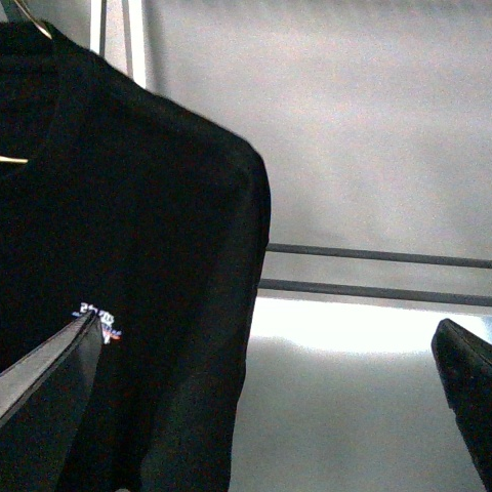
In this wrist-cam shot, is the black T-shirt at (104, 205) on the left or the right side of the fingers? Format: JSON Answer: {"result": "left"}
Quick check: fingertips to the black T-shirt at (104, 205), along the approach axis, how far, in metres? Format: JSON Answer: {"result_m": 0.156}
